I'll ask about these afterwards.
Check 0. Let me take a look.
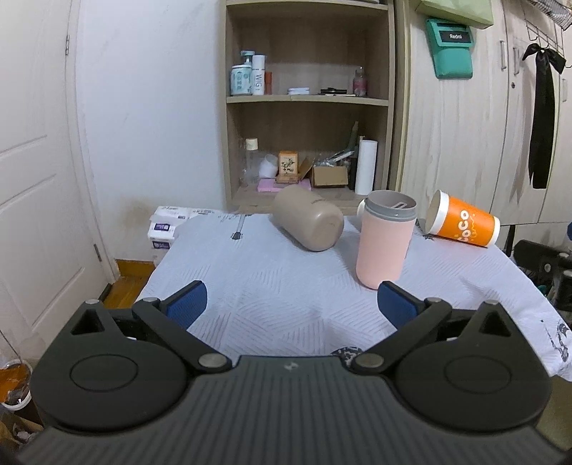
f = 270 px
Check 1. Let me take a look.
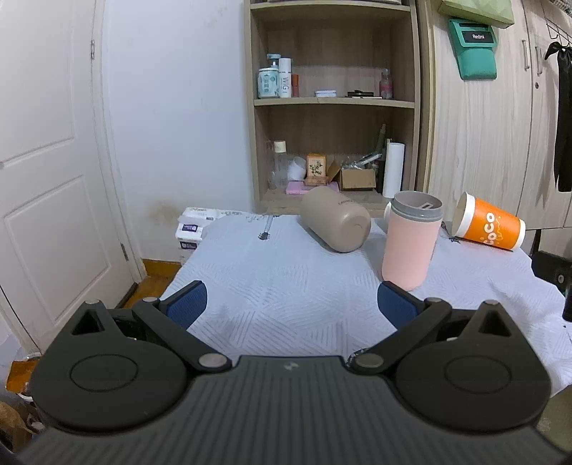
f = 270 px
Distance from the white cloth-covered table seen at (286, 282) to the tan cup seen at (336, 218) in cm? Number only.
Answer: 11.0
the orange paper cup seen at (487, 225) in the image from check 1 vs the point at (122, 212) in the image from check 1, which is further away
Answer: point at (122, 212) in the image from check 1
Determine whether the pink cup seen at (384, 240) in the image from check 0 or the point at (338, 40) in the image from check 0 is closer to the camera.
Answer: pink cup seen at (384, 240) in the image from check 0
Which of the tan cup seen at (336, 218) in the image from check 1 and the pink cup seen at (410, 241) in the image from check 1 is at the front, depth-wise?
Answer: pink cup
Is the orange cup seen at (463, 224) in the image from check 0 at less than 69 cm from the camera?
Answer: yes
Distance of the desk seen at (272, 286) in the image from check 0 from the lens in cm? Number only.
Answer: 32.3
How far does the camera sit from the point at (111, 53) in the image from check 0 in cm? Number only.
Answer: 84.9
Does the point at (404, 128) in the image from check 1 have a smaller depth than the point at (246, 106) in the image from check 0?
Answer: yes
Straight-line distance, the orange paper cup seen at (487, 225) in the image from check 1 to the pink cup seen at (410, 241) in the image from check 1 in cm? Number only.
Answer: 21.9
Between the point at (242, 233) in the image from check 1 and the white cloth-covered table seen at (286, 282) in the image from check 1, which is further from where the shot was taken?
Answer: point at (242, 233) in the image from check 1
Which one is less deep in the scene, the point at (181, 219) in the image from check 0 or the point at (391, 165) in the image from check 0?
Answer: point at (391, 165) in the image from check 0
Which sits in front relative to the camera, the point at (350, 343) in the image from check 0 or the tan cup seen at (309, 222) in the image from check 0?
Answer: point at (350, 343) in the image from check 0
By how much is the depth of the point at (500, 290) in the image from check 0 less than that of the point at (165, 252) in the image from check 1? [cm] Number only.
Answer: 111.0
